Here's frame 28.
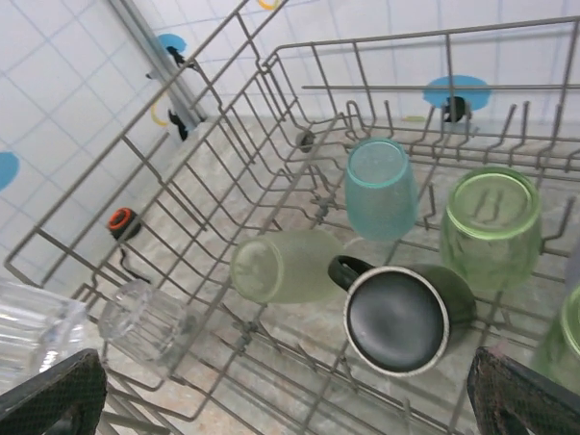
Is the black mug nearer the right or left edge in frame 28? right
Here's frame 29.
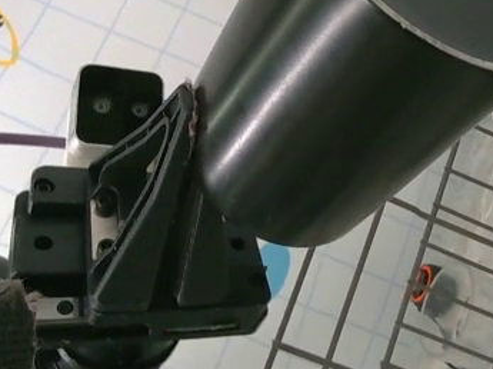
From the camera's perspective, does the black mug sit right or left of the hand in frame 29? right
